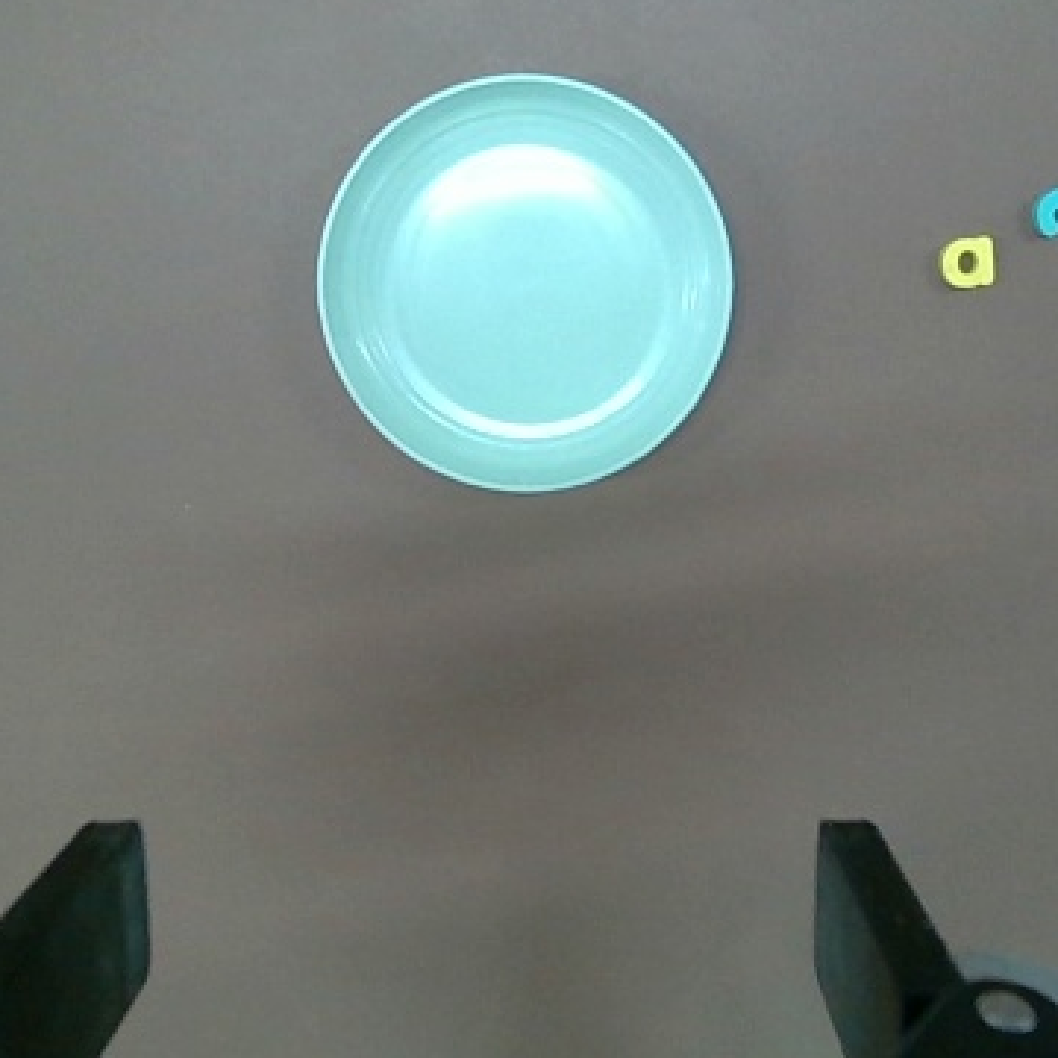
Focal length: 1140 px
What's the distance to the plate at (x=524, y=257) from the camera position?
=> 56.0 cm, roughly.
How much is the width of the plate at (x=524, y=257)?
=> Looks like 19.6 cm.
